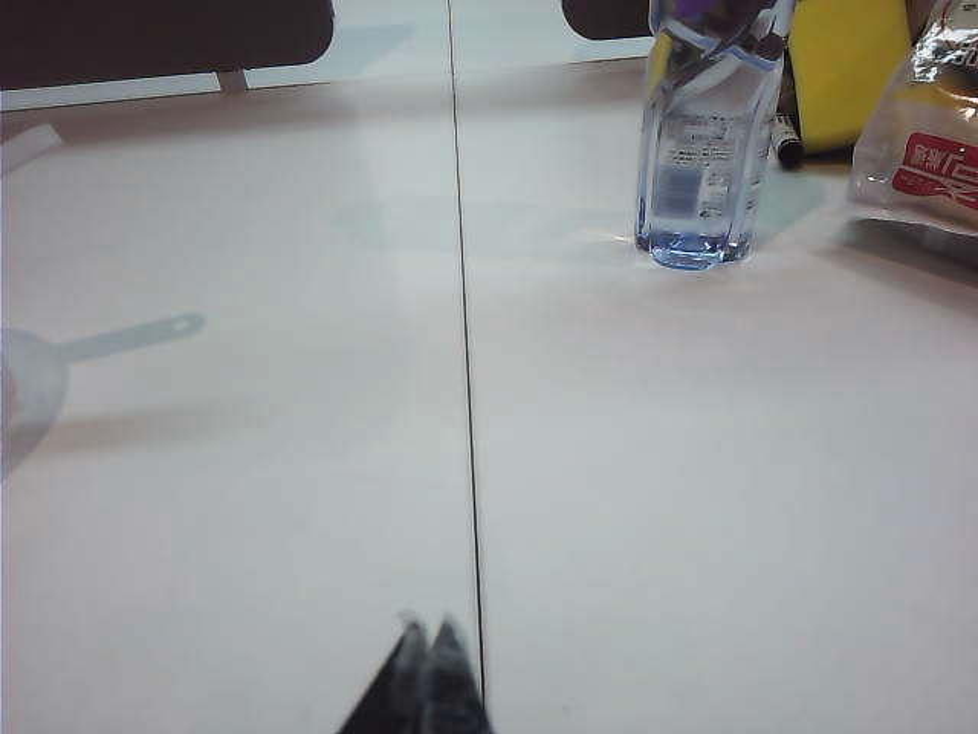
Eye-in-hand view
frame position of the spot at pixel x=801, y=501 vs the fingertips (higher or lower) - higher
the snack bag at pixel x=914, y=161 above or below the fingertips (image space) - above
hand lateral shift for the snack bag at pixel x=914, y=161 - 200 millimeters to the right
